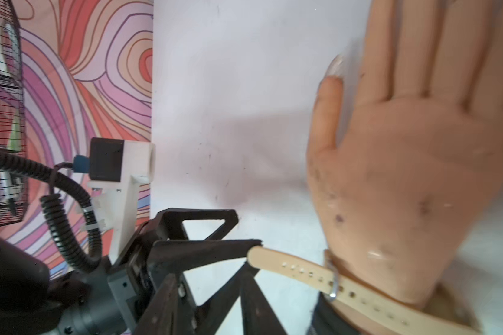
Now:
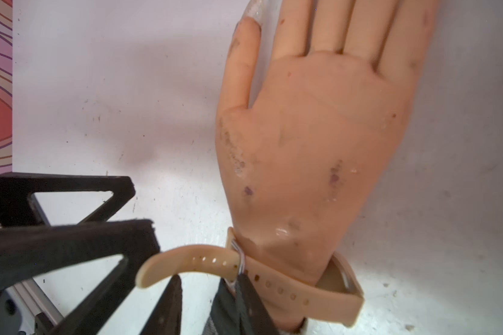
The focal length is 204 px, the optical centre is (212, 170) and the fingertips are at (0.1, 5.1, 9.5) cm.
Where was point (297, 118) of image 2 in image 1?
[383, 156]
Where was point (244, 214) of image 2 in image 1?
[337, 238]
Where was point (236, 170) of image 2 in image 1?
[327, 201]
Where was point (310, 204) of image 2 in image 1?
[401, 232]
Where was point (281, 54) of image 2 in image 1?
[364, 101]
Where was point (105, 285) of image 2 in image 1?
[233, 276]
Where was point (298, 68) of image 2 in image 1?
[382, 113]
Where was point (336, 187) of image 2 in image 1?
[428, 218]
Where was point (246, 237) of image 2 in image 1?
[340, 258]
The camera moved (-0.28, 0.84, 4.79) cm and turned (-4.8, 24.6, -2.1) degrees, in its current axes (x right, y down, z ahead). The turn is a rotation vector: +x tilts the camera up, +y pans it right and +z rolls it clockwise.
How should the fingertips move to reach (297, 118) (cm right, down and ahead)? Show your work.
Match in image 1: (383, 156)
Lens distortion: small
Without the rotation = (383, 156) rotated by (4.8, -24.6, 2.1) degrees = (269, 147)
Shift in y = 147 − 118 = 29 px
Pixels from centre = 147 − 170 = -23 px
Depth = (focal length × move down − pixels from centre × move ahead) ÷ shift = (204 × 0.84 − (-23) × 4.79) ÷ 29 = (171.36 − (-110.17)) ÷ 29 = 281.53 ÷ 29 = 9.7 cm
Right of the camera ≈ 4.1 cm
Down from the camera ≈ -2.3 cm
From the fingertips = (right, down, depth) − fingertips = (4.1, -2.3, 9.7) − (0.1, 5.1, 9.5) = (4.0, -7.4, 0.2) cm
Between the fingers? no
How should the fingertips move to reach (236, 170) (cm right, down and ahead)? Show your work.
Match in image 1: (327, 201)
Lens distortion: small, but non-square pixels can throw off triangulation
Estimated depth ≈ 11.1 cm
Right of the camera = (x − centre x) × depth ÷ focal length = (236 − 212) × 11.1 ÷ 204 = 1.3 cm
Down from the camera = (y − centre y) × depth ÷ focal length = (170 − 170) × 11.1 ÷ 204 = 0.0 cm
From the fingertips = (right, down, depth) − fingertips = (1.3, 0.0, 11.1) − (0.1, 5.1, 9.5) = (1.2, -5.1, 1.6) cm
Between the fingers? no
